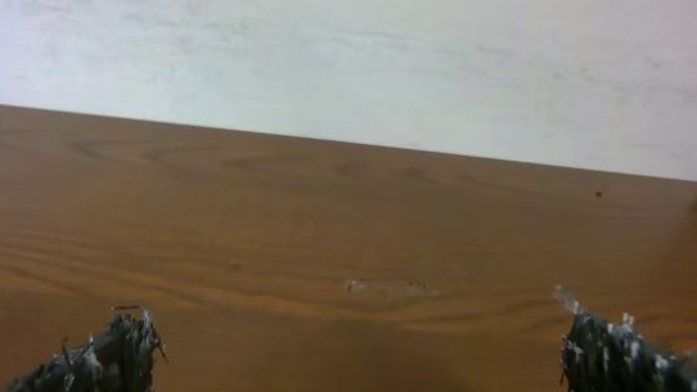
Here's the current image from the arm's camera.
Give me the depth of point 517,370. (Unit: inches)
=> 11.8 in.
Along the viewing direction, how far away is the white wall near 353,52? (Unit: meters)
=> 0.561 m.
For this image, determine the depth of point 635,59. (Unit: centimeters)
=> 55.8 cm.
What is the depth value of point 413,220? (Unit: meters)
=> 0.459 m.
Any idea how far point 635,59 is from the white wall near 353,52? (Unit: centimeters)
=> 38.0 cm.
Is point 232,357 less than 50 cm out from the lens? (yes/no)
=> Yes.
